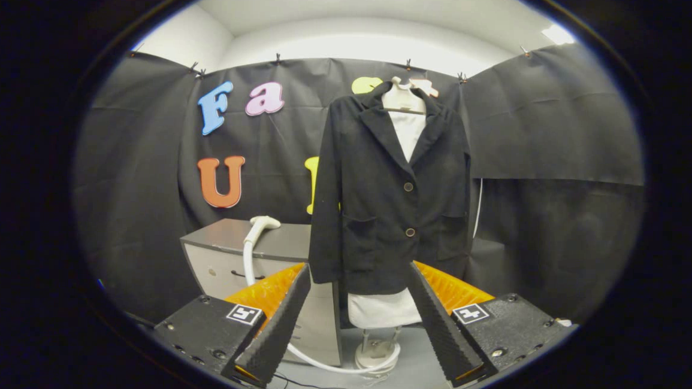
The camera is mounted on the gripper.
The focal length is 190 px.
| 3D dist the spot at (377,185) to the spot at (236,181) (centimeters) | 78.7 |
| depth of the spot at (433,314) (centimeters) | 7.9 |
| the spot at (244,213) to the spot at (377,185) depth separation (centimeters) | 45.0 |
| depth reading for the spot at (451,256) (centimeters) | 46.0 |
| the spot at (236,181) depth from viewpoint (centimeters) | 90.0 |
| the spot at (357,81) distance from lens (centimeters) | 88.5 |
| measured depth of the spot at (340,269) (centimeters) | 48.3 |
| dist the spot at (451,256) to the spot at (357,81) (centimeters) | 103.6 |
